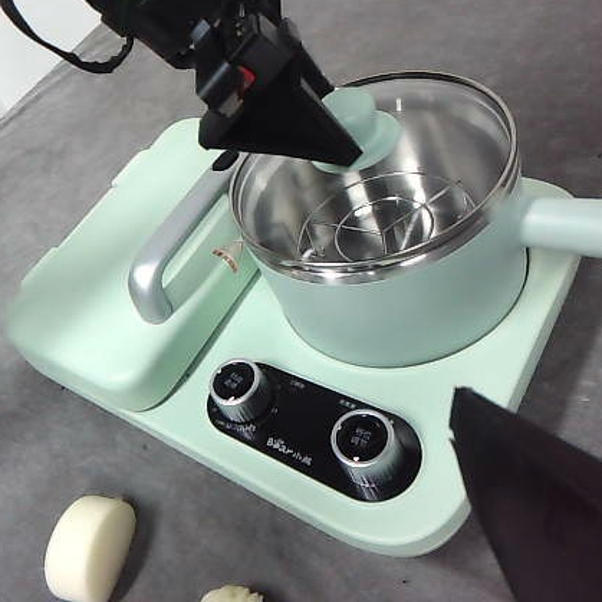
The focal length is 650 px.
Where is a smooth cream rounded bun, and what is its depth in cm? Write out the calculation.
Pixel: (91, 536)
Edge pixels: (52, 535), (124, 561)
Size in pixels = √((124 − 52)² + (561 − 535)²) = 77 px
Real size ≈ 4.8 cm
Distance = focal length × real size ÷ size in pixels = 650 × 4.8 ÷ 77 = 40.5 cm
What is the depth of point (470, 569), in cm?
33.7
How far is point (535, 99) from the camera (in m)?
0.549
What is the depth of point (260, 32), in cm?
29.4
